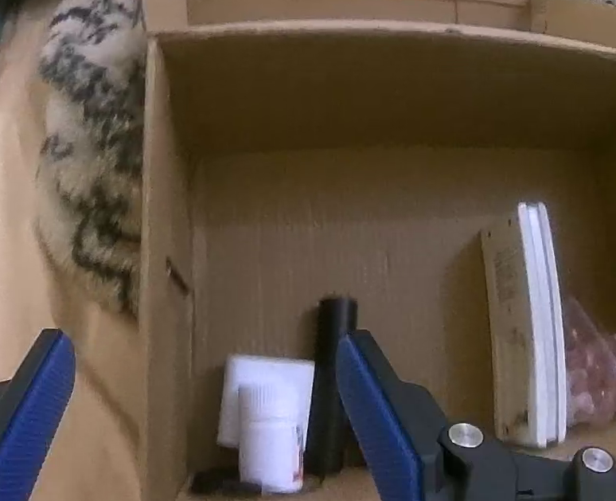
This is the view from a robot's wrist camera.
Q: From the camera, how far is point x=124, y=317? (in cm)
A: 25.5
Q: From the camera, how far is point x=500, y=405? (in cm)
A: 24.6
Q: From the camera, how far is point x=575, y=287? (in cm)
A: 27.5
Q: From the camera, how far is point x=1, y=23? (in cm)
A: 41.0
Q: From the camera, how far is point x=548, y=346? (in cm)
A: 22.0
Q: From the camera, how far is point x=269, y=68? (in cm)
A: 19.9
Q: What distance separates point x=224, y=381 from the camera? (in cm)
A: 22.0
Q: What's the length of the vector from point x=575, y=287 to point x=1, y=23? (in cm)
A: 57.7
